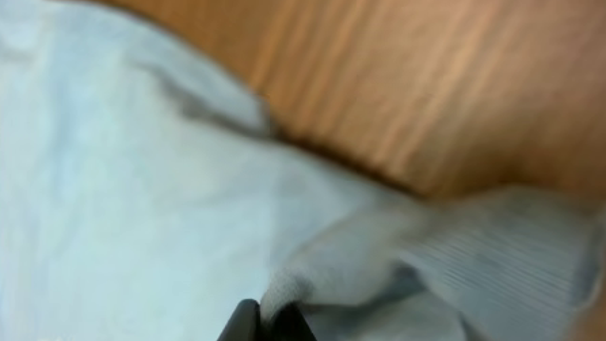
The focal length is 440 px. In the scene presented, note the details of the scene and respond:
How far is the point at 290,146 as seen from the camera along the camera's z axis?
0.177 m

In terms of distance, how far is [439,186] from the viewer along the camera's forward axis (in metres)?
0.153

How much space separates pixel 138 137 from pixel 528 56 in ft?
0.566

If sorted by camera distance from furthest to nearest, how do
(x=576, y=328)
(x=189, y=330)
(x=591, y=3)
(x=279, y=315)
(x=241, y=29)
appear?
(x=189, y=330) > (x=241, y=29) > (x=576, y=328) > (x=591, y=3) > (x=279, y=315)

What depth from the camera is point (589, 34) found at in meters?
0.124

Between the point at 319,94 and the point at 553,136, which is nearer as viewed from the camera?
the point at 553,136

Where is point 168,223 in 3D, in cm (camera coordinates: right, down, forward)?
(-6.9, 2.7, 22.2)

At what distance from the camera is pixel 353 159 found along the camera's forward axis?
0.166 metres

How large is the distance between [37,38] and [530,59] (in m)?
0.250

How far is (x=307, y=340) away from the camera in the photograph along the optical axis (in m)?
0.074

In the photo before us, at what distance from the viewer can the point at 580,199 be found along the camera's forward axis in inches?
5.29

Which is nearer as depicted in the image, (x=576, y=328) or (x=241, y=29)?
(x=576, y=328)

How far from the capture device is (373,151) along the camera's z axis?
161 millimetres

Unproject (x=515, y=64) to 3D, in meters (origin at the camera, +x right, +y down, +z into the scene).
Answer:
(0.062, -0.031, 0.134)

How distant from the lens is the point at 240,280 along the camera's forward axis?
210mm

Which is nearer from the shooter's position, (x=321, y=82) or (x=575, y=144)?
(x=575, y=144)

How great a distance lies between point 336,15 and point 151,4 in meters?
0.093

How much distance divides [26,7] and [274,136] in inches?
7.07

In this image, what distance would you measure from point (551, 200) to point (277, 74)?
10.2 centimetres

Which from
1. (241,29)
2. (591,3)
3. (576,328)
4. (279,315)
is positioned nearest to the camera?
(279,315)

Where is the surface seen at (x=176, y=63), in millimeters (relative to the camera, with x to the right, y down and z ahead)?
(-57, -48, 193)

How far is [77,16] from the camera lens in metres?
0.219

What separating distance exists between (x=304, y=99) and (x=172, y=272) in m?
0.122
